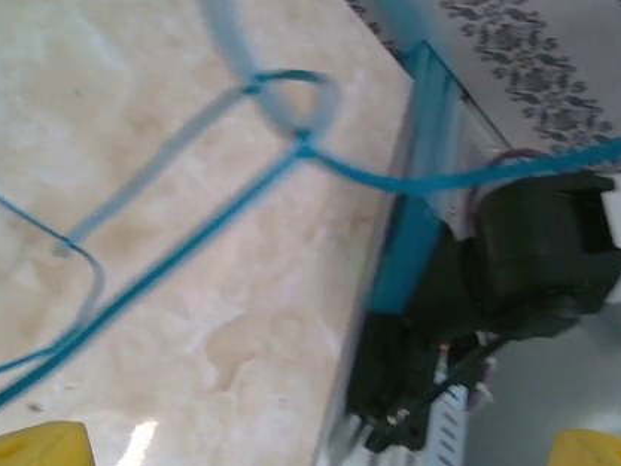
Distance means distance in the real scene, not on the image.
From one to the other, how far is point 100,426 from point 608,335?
0.64 metres

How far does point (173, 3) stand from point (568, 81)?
0.43m

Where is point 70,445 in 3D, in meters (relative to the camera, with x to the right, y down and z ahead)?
(-0.036, 0.032, 0.088)

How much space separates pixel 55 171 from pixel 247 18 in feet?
0.66

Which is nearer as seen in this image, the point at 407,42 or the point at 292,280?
the point at 292,280

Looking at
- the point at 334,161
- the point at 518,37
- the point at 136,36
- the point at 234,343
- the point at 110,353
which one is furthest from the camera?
the point at 518,37

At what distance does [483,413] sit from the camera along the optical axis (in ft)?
1.48

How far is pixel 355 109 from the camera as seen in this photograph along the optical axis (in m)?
0.47

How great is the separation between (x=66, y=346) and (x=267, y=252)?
0.13 m

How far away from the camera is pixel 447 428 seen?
41.1 cm

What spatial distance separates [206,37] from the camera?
37.6cm

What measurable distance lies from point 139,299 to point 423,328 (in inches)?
7.61

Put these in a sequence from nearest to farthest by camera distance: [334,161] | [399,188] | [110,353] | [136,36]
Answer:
[110,353], [136,36], [334,161], [399,188]

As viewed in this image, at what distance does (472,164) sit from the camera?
0.59m

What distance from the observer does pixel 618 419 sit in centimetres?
63.5

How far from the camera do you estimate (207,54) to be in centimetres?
37.1

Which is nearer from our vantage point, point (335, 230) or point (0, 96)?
point (0, 96)

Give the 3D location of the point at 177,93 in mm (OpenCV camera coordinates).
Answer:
(-77, -81, 342)

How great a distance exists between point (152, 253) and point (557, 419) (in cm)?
42.3

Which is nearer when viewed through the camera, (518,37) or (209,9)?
(209,9)

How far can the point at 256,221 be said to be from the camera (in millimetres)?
351

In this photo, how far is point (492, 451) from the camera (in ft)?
1.45

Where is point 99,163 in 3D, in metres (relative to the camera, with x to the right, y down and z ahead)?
(-0.103, -0.034, 0.288)
